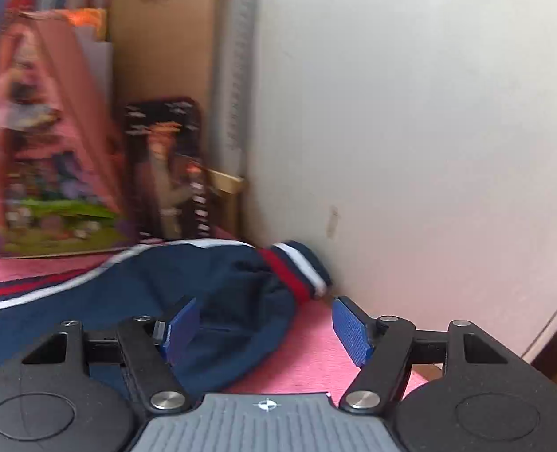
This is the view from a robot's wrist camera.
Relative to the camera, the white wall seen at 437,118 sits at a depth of 190 mm.
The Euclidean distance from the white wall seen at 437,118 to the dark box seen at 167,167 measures 228 mm.
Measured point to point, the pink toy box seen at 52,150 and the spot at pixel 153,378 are 274 mm apart.
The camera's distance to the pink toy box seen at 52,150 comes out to 246 mm.
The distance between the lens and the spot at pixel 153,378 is 63 mm.
